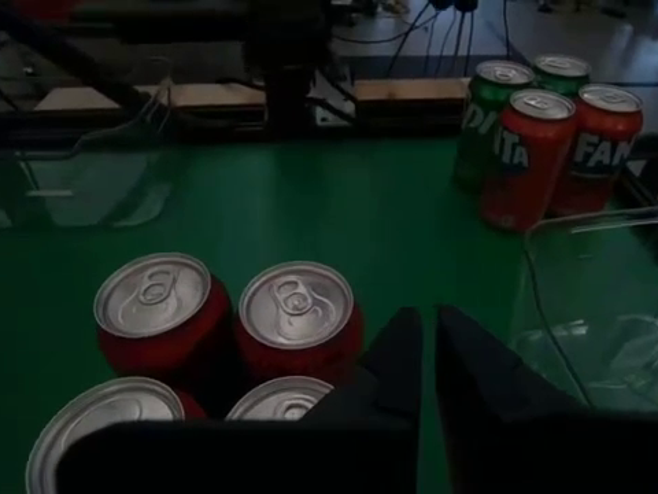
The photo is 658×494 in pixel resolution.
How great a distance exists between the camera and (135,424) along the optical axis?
3.7 centimetres

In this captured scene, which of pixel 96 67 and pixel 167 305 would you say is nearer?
pixel 167 305

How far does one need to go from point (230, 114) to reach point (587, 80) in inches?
16.63

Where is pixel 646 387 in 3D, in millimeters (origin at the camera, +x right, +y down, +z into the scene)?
(227, 101, 297)

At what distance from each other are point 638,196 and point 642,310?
0.154 m

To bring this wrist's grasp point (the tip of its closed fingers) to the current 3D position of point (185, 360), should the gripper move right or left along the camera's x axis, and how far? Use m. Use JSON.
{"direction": "left", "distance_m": 0.087}

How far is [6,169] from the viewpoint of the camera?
0.538m

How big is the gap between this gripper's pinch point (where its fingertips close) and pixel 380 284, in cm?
27.7

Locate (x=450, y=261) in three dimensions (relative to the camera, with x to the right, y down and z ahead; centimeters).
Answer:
(11.1, 1.3, 40.0)

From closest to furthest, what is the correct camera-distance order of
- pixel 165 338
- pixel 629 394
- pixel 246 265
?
pixel 165 338 → pixel 629 394 → pixel 246 265

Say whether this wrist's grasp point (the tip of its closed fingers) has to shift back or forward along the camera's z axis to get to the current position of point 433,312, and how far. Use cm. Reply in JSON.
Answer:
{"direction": "forward", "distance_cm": 25.1}

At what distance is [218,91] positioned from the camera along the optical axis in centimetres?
65.7

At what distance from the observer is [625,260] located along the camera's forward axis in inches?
15.30

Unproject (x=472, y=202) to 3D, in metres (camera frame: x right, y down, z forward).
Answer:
(0.152, -0.047, 0.462)

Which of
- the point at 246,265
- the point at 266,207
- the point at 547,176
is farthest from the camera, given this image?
the point at 266,207

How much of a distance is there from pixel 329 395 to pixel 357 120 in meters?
0.543

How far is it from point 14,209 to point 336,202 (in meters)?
0.328

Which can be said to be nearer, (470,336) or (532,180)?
(470,336)

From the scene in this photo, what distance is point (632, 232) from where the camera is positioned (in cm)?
41.4

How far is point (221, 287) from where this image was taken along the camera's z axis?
0.773 ft

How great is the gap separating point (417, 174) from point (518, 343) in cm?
23.8

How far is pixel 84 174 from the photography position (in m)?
0.528

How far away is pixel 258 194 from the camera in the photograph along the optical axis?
19.23 inches

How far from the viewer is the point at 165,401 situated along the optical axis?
0.595 feet

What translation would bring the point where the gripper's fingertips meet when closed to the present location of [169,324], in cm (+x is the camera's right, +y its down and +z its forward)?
(-9.3, 1.6, 10.2)

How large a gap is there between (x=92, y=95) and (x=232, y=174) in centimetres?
30.7

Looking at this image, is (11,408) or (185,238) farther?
(185,238)
